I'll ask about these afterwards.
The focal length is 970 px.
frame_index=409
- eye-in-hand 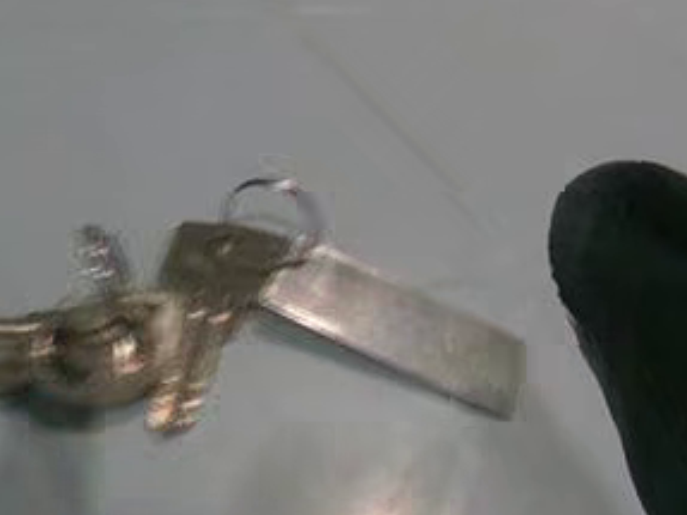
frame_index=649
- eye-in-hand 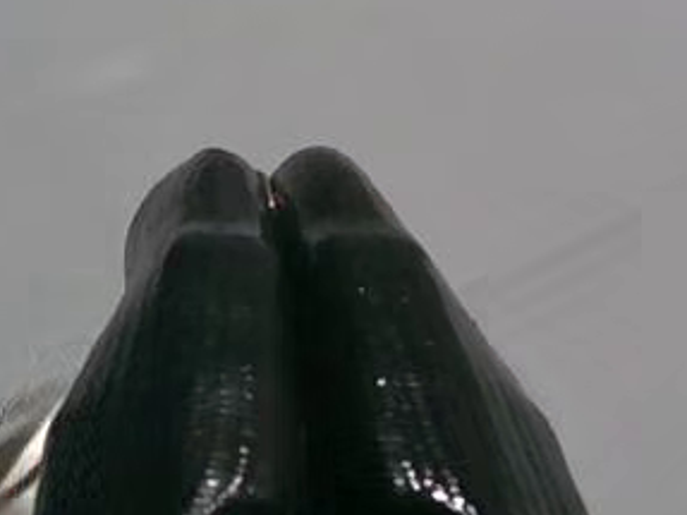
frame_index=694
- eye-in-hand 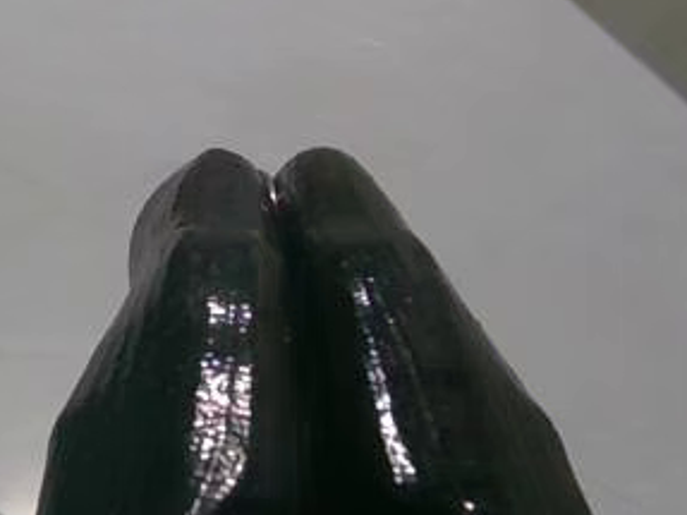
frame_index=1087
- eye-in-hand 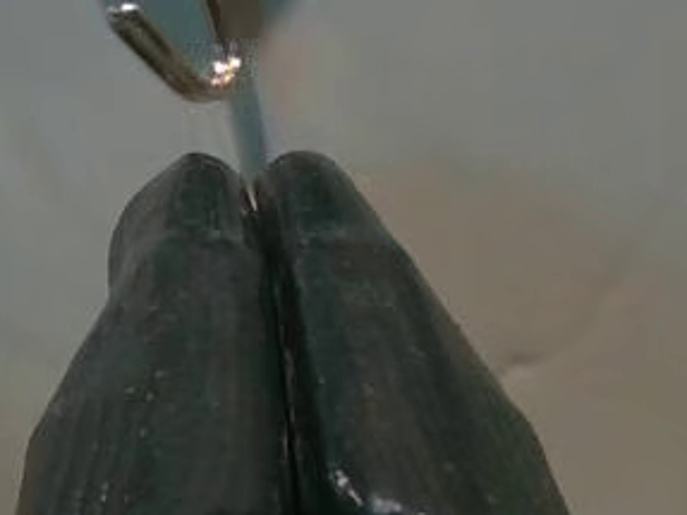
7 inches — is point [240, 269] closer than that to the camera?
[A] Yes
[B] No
[A] Yes
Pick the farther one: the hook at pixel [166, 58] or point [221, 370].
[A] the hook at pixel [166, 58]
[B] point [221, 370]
[A] the hook at pixel [166, 58]
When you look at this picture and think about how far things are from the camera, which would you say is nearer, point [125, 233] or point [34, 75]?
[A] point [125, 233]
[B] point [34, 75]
[A] point [125, 233]
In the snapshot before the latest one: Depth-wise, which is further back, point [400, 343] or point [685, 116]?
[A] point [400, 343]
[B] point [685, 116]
[B] point [685, 116]
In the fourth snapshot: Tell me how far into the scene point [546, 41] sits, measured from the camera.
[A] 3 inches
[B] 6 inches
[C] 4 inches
[C] 4 inches
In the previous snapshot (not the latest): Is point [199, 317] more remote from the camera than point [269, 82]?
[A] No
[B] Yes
[A] No
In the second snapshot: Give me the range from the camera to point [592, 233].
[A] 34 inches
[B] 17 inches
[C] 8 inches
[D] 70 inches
[C] 8 inches
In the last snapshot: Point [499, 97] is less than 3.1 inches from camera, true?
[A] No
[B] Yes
[A] No
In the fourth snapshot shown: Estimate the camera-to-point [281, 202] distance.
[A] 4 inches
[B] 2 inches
[A] 4 inches
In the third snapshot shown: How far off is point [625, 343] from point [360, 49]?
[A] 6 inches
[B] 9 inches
[B] 9 inches
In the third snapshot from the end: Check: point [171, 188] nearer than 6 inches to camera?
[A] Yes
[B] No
[A] Yes
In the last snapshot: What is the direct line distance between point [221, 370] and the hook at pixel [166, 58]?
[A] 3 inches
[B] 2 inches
[A] 3 inches
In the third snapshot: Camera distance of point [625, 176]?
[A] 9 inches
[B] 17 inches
[B] 17 inches
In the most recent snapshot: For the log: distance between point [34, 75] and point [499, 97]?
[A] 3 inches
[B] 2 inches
[A] 3 inches
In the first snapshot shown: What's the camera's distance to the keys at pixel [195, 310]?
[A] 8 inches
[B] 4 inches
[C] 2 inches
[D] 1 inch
[A] 8 inches
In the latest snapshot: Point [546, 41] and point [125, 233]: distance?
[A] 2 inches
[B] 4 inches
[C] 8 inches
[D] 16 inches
[A] 2 inches
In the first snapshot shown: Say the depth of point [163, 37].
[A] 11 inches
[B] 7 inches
[A] 11 inches
